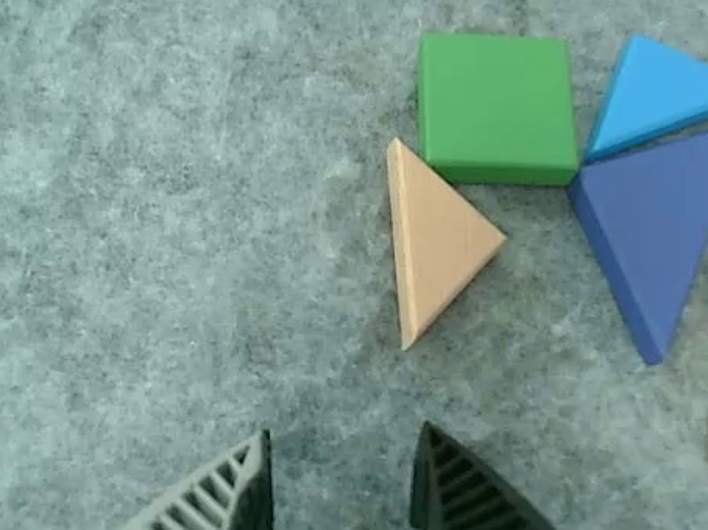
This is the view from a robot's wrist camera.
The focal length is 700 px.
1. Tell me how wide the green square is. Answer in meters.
approx. 0.035 metres
